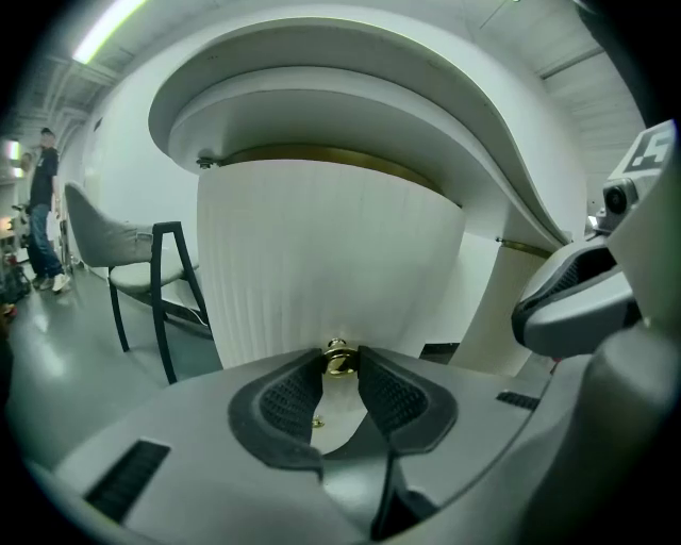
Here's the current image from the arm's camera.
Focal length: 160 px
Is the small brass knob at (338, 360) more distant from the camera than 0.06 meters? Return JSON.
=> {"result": true}
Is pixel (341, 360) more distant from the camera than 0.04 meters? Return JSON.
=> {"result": true}
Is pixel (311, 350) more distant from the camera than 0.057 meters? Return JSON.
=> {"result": true}
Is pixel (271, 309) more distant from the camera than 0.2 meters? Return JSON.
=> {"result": false}
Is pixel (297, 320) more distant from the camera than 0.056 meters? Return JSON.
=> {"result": true}
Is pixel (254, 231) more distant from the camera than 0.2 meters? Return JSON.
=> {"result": false}
